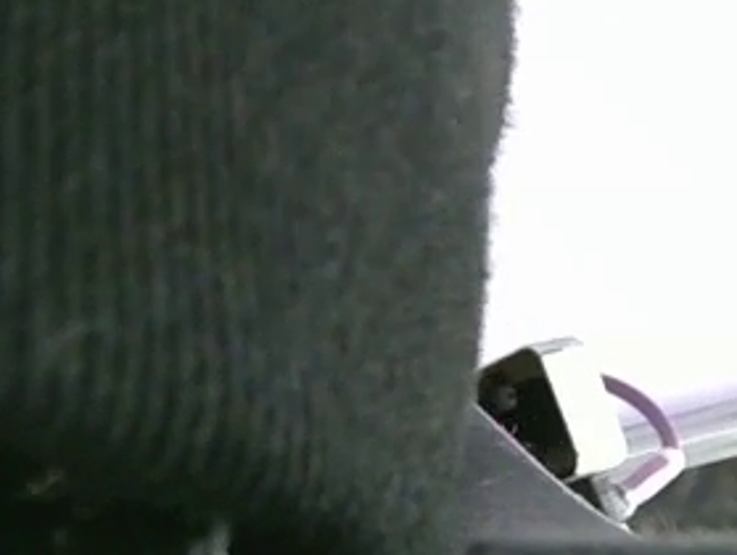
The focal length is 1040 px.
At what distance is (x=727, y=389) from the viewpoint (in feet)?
2.732

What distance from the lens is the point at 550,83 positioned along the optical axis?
0.672 metres

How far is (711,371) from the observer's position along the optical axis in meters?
0.821

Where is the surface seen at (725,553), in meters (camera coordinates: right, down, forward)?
(0.012, 0.009, 0.034)

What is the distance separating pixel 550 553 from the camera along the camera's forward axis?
0.035 metres

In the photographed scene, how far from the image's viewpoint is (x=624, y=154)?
0.706m

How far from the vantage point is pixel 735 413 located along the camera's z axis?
2.713ft

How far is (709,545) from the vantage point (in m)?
0.035

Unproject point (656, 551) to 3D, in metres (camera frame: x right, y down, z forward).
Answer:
(0.009, 0.009, 0.034)

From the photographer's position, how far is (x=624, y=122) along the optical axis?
0.693 metres

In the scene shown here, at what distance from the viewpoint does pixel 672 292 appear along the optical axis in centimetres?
77.6
